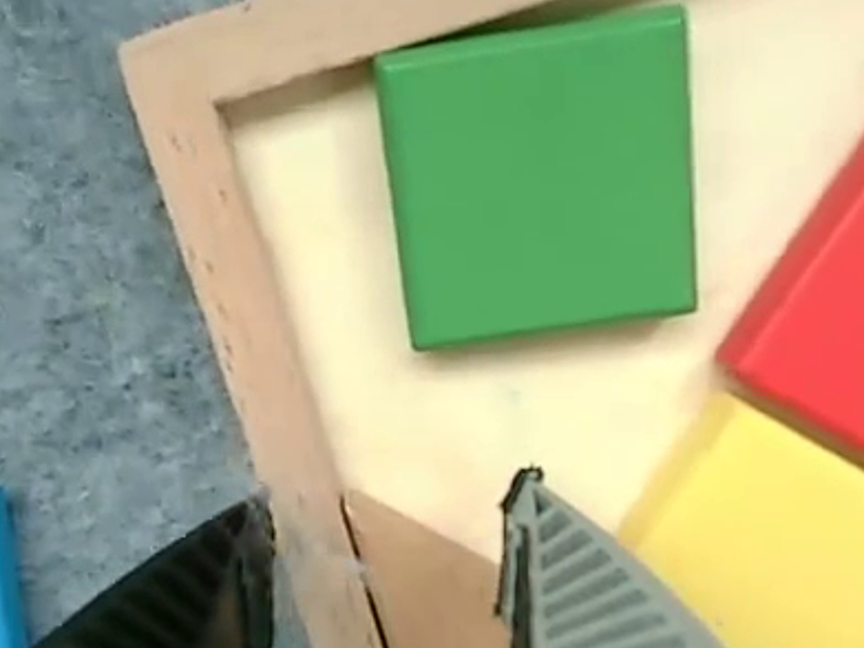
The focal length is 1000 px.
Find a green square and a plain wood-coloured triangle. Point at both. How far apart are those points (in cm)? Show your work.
Green square: at (538, 178), depth: about 11.7 cm
Plain wood-coloured triangle: at (427, 631), depth: about 13.7 cm
Offset in the image plane: about 5.9 cm
Depth offset = 13.7 - 11.7 = 2.0 cm
Distance = sqrt(offset in the image plane^2 + depth offset^2) = sqrt(5.9^2 + 2.0^2) = 6.2 cm
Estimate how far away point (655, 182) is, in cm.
11.6
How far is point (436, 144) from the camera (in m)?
0.116
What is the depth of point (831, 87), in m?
0.120
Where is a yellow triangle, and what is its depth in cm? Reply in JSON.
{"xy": [836, 580], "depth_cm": 13.2}
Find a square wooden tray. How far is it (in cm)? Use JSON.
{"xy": [191, 213], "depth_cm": 12.2}
